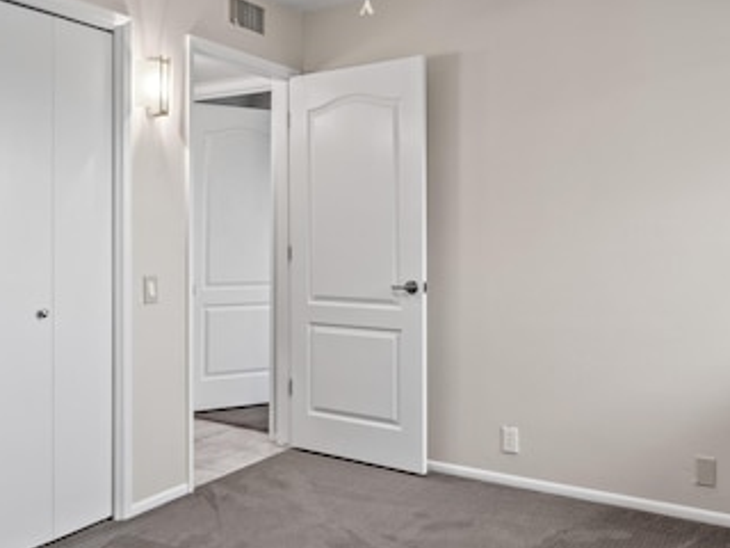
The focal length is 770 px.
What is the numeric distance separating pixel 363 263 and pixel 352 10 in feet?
4.70

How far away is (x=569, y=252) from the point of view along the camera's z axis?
371cm

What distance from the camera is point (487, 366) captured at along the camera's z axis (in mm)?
3944

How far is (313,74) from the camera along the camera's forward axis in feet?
14.2

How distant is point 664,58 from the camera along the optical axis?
3.47 metres

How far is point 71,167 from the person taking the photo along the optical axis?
120 inches

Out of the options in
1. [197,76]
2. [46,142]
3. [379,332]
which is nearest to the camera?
[46,142]

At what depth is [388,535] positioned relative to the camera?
3.18 metres

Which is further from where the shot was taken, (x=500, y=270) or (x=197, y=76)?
(x=197, y=76)

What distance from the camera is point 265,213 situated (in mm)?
5892

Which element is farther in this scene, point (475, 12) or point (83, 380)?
point (475, 12)

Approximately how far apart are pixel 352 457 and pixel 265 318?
1.94 meters

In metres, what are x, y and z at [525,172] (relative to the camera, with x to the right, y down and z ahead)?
(0.77, -0.49, 3.81)

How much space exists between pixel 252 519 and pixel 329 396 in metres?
1.10

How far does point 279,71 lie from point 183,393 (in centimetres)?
187

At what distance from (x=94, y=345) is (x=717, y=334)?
2.65m

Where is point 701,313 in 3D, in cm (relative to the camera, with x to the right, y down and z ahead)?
(143, 17, 344)

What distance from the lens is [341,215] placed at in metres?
4.21

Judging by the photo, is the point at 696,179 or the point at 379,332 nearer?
the point at 696,179

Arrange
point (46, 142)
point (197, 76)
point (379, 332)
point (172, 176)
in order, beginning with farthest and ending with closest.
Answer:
point (197, 76), point (379, 332), point (172, 176), point (46, 142)

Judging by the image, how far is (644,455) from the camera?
3.57 metres

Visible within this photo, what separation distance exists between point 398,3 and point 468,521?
265 centimetres

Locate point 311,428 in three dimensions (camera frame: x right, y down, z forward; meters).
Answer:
(-0.32, 0.88, 4.37)
